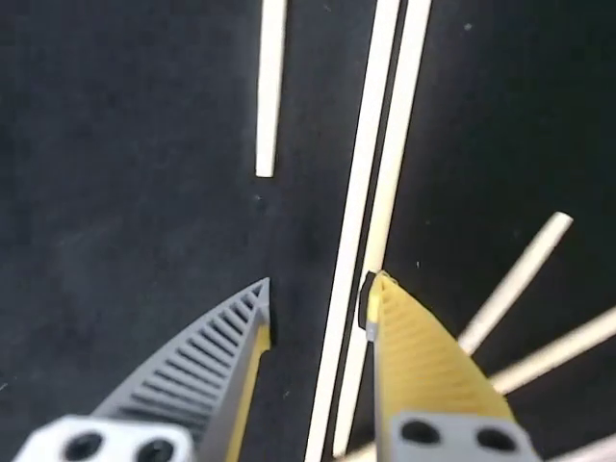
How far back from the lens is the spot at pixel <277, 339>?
15.1 centimeters
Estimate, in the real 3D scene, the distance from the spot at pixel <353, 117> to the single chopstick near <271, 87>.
2.6 centimeters
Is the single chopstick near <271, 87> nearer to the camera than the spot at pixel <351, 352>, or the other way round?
the single chopstick near <271, 87>
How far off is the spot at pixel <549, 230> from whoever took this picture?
14.0 centimeters
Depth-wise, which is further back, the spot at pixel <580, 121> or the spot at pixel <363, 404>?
the spot at pixel <363, 404>
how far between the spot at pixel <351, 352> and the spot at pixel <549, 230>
7.6 centimeters
